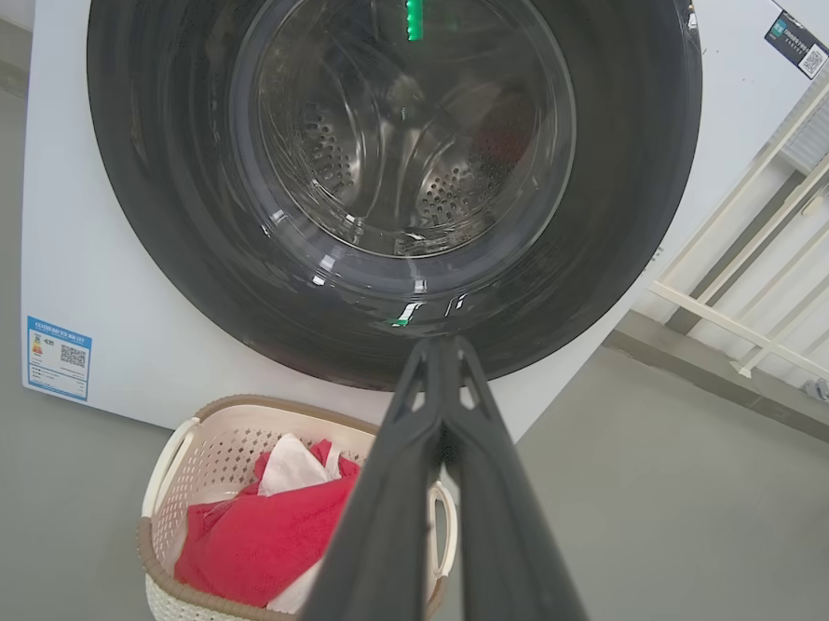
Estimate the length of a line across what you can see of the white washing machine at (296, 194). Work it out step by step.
Physical size ≈ 64.1 cm
Opposite edges: (24, 194), (726, 194)
Size in the image = 726 - 24 = 702 px
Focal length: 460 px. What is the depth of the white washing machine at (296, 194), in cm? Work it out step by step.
Depth = focal length * physical size / size in the image = 460 * 64.1 / 702 = 42.0 cm
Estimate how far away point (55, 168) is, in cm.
39.0
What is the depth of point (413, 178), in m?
0.449
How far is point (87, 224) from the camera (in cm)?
41.6
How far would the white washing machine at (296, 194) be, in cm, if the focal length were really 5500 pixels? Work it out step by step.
Depth = focal length * physical size / size in the image = 5500 * 64.1 / 702 = 502.2 cm
